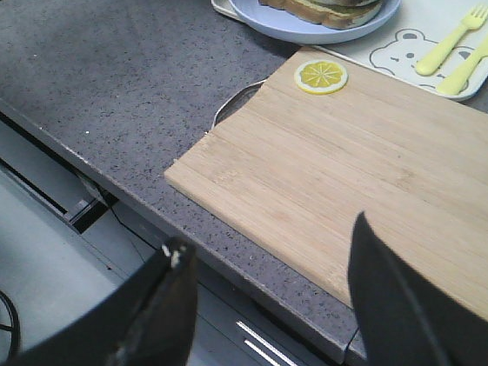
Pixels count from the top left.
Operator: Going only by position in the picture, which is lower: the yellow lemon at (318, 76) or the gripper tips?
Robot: the gripper tips
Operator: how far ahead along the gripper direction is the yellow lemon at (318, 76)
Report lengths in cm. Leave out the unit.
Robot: 37.3
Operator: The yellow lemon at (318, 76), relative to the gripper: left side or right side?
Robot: right
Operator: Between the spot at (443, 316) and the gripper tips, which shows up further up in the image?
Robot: the gripper tips
